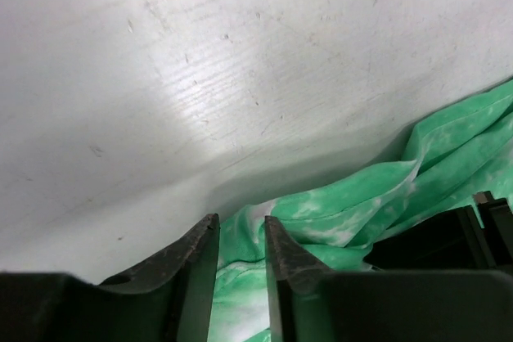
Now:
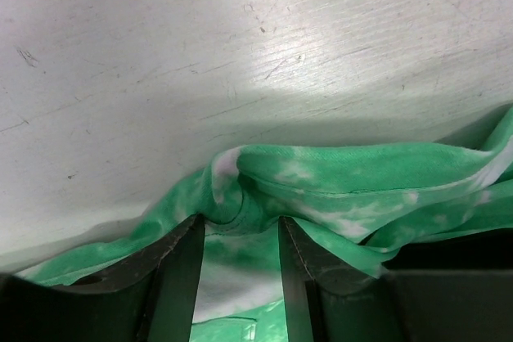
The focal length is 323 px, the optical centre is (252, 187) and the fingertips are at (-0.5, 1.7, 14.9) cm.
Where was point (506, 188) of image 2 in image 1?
[423, 178]
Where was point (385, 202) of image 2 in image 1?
[362, 210]
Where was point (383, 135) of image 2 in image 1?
[340, 158]
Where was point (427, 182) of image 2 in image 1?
[384, 189]
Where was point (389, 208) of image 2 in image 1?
[365, 213]
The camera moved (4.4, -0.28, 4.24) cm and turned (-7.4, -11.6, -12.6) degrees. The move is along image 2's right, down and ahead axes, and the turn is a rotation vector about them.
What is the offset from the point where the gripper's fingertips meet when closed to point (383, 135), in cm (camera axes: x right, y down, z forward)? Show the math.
Match in image 1: (340, 158)
Lens distortion: small
Corrected for the turn = (340, 158) rotated by (7.4, 11.6, 12.6) degrees = (427, 141)
Disparity in x = 427 - 383 = 44 px
Pixels from centre = 427 - 252 = 175 px
Depth = (focal length · move right - pixels from centre · move ahead) / disparity = (323 · 4.4 - 175 · 4.24) / 44 = (1421.2 - 742) / 44 = 679.2 / 44 = 15.4 cm
Right of the camera = (x - centre x) · depth / focal length = (383 - 252) · 15.4 / 323 = 6.2 cm
Down from the camera = (y - centre y) · depth / focal length = (135 - 187) · 15.4 / 323 = -2.5 cm
From the fingertips = (right, down, depth) - fingertips = (6.2, -2.5, 15.4) - (-0.5, 1.7, 14.9) = (6.7, -4.2, 0.5) cm
If I closed now, would that point be between the fingertips? no
